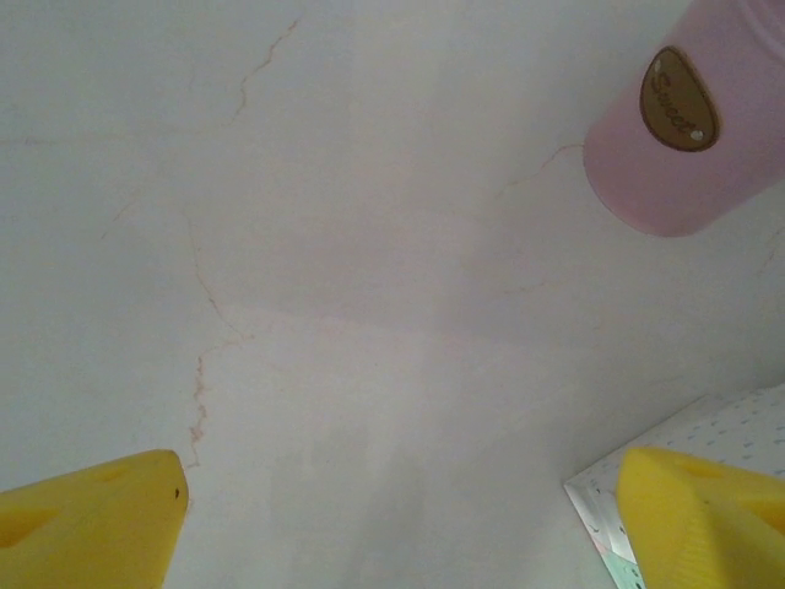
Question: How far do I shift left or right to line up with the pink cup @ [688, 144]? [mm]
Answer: 150 mm to the right

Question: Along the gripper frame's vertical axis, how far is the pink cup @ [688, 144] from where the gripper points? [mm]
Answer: 35 mm up

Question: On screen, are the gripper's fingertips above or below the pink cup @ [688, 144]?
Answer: below

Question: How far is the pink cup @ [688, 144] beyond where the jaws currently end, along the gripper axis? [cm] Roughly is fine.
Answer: approx. 19 cm

